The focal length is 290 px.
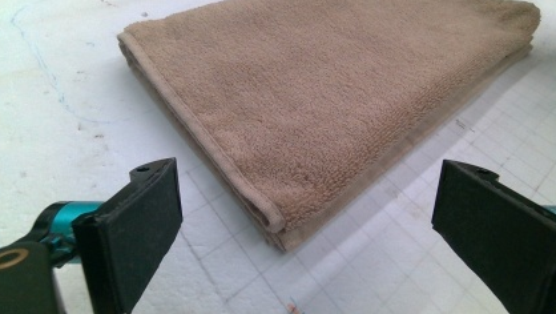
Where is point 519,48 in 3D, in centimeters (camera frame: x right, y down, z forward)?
(23.6, -10.6, 28.0)

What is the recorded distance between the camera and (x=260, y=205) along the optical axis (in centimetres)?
13.6

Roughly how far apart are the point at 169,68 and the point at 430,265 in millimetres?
191

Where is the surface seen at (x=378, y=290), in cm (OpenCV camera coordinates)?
(5.0, 6.6, 14.3)

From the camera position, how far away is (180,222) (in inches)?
3.79

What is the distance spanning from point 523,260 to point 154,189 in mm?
92

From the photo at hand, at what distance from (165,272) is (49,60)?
0.184 m

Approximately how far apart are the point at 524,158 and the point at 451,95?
0.073m

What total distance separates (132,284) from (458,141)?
22.8 cm

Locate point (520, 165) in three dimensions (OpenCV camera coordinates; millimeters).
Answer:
(177, 6, 209)

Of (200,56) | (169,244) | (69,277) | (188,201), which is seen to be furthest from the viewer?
(200,56)

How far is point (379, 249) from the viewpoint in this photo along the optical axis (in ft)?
0.510

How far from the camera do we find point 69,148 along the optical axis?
0.549 feet

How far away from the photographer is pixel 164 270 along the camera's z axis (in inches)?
5.31

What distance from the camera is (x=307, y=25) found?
236mm

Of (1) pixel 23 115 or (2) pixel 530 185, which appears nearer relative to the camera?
(1) pixel 23 115

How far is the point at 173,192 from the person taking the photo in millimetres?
91

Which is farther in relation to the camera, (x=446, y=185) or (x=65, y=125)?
(x=65, y=125)

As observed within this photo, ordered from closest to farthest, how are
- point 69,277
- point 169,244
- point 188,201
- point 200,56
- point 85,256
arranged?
point 85,256, point 169,244, point 69,277, point 188,201, point 200,56

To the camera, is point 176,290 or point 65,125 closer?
point 176,290

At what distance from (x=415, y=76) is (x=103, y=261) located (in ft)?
0.710

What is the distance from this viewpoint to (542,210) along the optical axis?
64 millimetres

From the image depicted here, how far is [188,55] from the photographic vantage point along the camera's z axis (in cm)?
19.3
